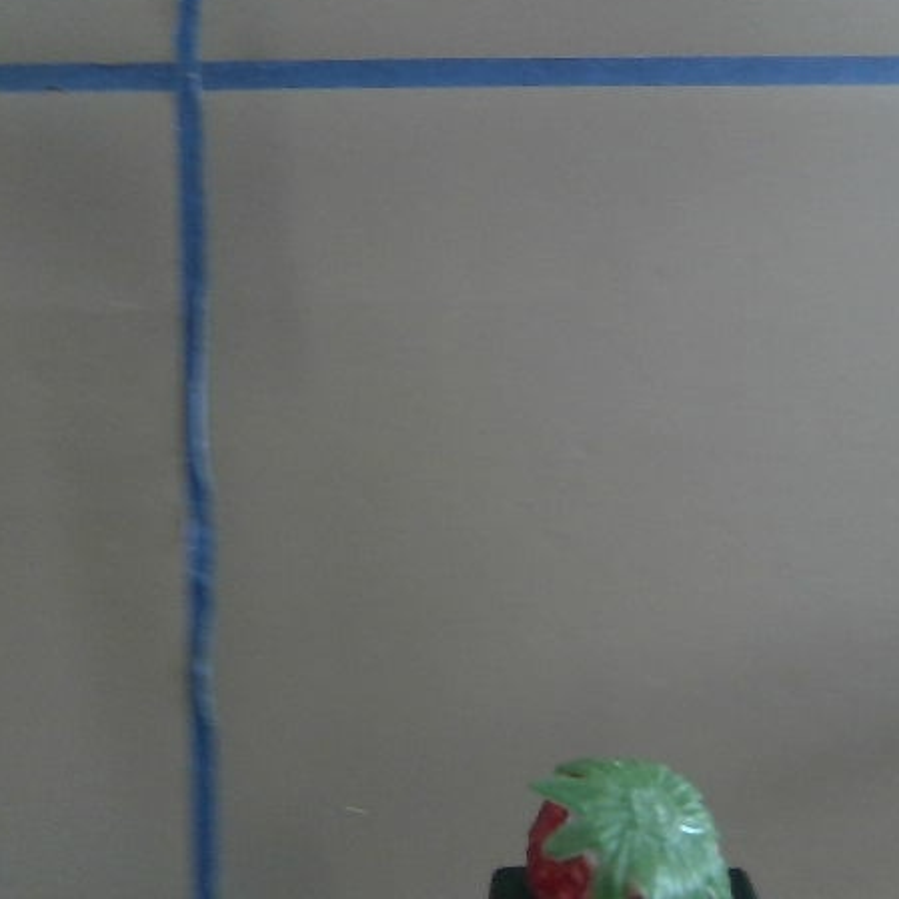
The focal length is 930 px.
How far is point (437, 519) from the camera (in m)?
0.34
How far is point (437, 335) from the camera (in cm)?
33.7
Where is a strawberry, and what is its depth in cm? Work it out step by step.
Position in the image: (629, 845)
Edges: (531, 828), (715, 828)
Apparent size = 715 - 531 = 184 px
Actual size ≈ 3.2 cm
Depth = focal length × actual size / apparent size = 930 × 3.2 / 184 = 16.2 cm
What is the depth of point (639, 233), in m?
0.34
